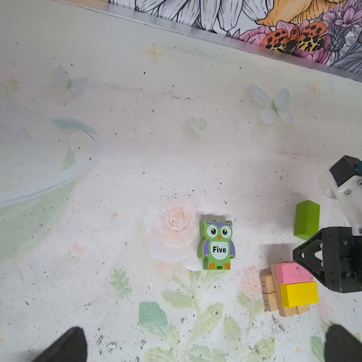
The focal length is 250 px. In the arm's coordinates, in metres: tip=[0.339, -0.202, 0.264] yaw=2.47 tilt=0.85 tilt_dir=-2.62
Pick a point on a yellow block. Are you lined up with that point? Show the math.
Yellow block: at (298, 294)
Going straight down, the gripper lands at: (126, 303)
Error right in the image ≈ 0.242 m
Error up in the image ≈ 0.007 m
Image right, in the arm's axes = (cos(yaw), sin(yaw)) = (cos(2.47), sin(2.47)) = (-0.783, 0.622)
Image up, in the arm's axes = (-sin(yaw), cos(yaw)) = (-0.622, -0.783)
Move = error right * image right + error up * image up = 0.242 * (-0.783, 0.622) + 0.007 * (-0.622, -0.783) = (-0.194, 0.145) m
New position = tip + move = (0.339, -0.202) + (-0.194, 0.145) = (0.145, -0.057) m
Distance to move = sqrt((-0.194)^2 + 0.145^2) = 0.242 m
Lined up (within 0.02 m)? 0.242 >= 0.02, so no
